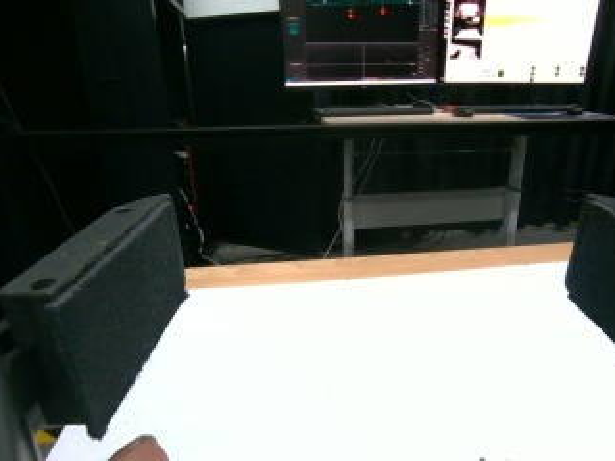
(1) Which is farther from the spot the photo was taken from, the point at 577,317 or the point at 429,29?
Solution: point at 429,29
(2) Which is farther from the spot the photo was taken from, the point at 450,158 or the point at 471,60?
Solution: point at 450,158
(3) Which is farther from the spot the photo was taken from, the point at 214,20 or the point at 131,118?
Solution: point at 214,20
(4) Based on this photo, what's the distance between the point at 577,317 and the point at 429,29 (m)? Leave out the unit.
Solution: 1.55
(5) Estimate the distance between the camera and the point at 391,20. [m] Leave out the unit.
Solution: 1.57
